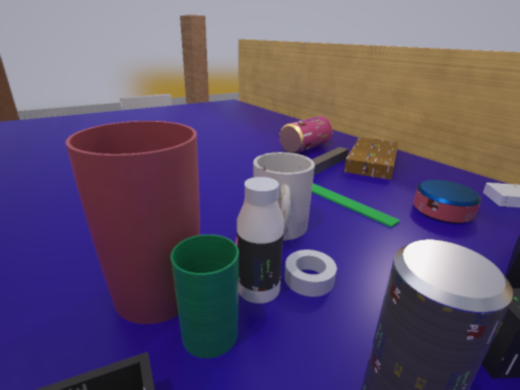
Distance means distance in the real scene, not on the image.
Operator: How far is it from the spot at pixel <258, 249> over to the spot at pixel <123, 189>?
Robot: 4.9in
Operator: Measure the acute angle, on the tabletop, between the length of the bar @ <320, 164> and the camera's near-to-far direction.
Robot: 40 deg
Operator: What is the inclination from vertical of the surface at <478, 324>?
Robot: 0 deg
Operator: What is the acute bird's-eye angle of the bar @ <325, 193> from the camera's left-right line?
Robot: 49 deg
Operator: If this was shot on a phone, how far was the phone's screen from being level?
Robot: 64 deg
